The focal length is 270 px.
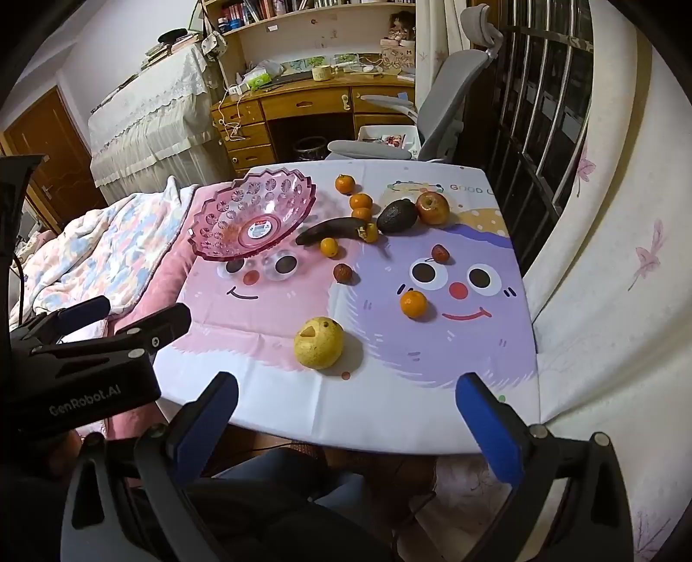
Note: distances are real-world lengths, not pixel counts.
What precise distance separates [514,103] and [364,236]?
710mm

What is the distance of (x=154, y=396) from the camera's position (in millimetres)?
77

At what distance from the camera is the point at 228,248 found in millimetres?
502

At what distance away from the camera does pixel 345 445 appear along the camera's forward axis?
31.2 centimetres

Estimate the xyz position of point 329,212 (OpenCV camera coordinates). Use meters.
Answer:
(-0.038, -0.180, 0.539)

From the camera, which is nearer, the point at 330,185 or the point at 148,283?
the point at 330,185

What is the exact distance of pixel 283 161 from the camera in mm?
1494

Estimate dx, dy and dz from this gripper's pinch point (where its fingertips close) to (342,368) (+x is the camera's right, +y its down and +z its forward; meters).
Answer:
(-0.007, 0.064, 0.238)

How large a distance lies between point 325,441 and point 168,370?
0.308 m

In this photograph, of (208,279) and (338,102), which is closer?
(208,279)

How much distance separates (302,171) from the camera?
64.0 cm

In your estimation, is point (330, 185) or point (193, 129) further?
point (193, 129)

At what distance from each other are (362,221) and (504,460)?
427 mm

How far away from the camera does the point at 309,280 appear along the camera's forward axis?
45.2 cm

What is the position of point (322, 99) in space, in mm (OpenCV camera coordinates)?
(-125, -999, 1053)

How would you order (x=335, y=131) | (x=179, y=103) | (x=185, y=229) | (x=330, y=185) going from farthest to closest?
(x=335, y=131) > (x=179, y=103) > (x=185, y=229) > (x=330, y=185)

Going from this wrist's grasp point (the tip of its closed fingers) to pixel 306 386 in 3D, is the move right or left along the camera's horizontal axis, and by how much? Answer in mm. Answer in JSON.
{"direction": "left", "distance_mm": 58}

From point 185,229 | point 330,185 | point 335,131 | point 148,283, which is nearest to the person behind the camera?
point 330,185

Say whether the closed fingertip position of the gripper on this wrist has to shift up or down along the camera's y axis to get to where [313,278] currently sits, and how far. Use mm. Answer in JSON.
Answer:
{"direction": "up", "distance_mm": 70}

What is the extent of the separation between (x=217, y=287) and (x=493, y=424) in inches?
19.62

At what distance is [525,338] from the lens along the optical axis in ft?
1.156

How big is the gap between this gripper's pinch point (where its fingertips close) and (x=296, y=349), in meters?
0.224

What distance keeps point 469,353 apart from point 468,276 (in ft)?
0.457

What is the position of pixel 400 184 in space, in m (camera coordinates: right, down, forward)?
(0.124, -0.263, 0.568)

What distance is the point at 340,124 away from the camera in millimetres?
1495

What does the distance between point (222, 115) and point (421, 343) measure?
1583 millimetres

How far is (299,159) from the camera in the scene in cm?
158.5
